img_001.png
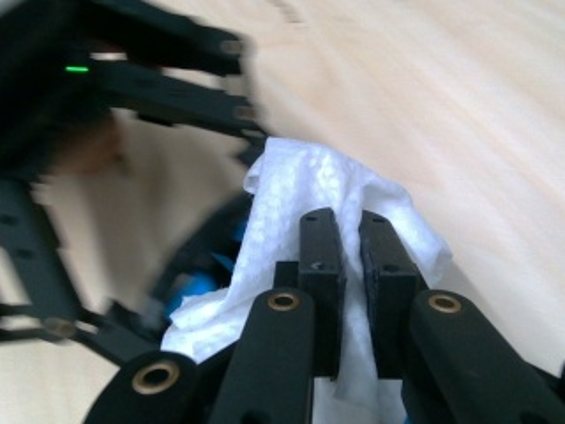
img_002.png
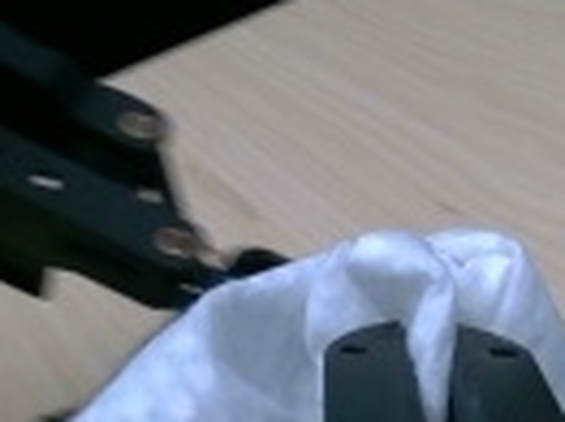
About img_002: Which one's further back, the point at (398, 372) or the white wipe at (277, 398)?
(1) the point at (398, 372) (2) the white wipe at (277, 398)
(2) the white wipe at (277, 398)
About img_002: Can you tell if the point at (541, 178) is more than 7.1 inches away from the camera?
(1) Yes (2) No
(1) Yes
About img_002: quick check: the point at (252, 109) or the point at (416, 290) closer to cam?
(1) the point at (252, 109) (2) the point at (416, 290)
(2) the point at (416, 290)
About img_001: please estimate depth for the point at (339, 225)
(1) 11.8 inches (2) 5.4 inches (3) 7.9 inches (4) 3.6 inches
(4) 3.6 inches
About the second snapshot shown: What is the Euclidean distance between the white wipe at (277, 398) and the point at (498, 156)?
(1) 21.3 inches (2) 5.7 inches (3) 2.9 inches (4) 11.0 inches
(4) 11.0 inches
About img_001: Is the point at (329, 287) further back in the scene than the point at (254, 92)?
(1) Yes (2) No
(2) No
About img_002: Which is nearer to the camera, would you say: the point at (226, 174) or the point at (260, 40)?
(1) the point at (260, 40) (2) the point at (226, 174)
(2) the point at (226, 174)
